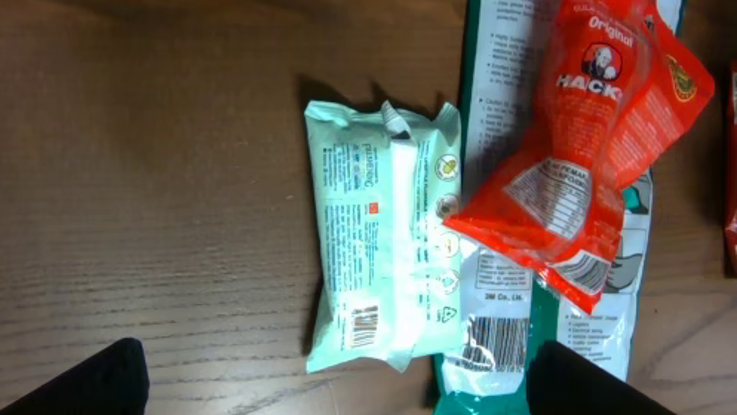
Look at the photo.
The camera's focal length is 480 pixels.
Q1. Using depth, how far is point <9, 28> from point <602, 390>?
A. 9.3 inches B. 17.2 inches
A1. A

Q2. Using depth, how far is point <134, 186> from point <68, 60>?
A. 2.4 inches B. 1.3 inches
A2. A

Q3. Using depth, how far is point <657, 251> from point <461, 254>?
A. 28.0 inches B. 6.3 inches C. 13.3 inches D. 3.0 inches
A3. B

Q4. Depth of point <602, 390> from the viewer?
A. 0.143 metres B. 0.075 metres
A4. B

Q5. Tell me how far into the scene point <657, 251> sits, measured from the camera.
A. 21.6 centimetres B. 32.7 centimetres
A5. B

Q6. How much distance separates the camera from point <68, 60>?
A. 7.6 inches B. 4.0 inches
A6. A

